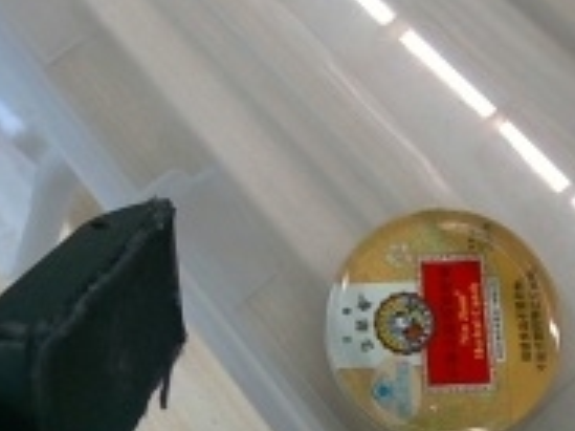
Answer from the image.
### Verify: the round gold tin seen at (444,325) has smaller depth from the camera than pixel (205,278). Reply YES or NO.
YES

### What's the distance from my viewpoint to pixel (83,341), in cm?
7.3 centimetres

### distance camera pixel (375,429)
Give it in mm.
213 millimetres

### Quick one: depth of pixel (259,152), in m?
0.249 metres

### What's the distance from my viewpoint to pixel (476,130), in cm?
24.2 centimetres

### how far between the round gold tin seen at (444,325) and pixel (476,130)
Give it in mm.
83 millimetres

